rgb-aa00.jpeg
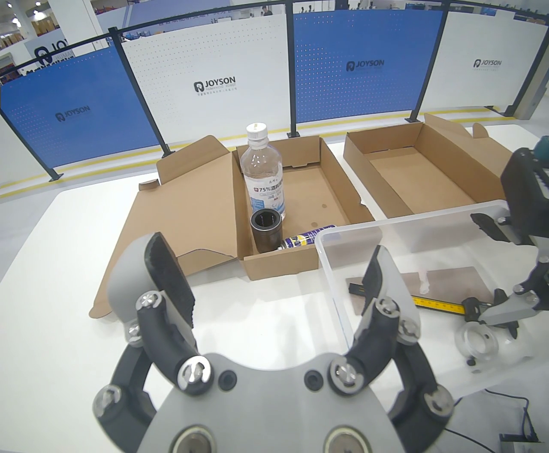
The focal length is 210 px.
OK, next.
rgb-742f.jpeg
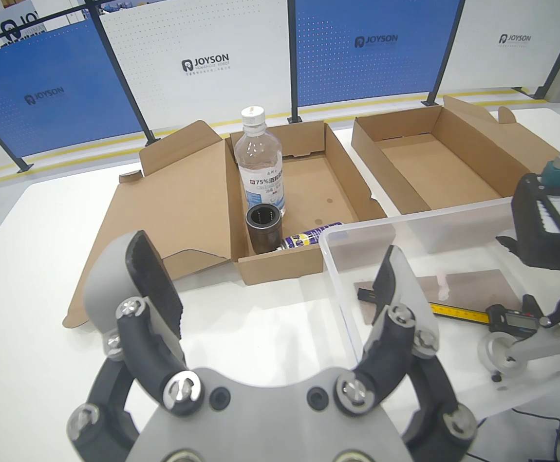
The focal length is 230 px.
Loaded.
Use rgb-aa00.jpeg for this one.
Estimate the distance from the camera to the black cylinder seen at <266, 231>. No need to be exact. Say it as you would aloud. thirty-two centimetres
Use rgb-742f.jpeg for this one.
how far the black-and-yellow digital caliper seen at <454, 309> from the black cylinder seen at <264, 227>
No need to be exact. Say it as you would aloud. twenty-six centimetres
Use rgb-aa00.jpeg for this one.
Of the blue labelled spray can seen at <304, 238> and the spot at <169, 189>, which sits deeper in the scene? the spot at <169, 189>
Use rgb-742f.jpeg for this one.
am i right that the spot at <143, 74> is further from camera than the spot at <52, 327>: yep
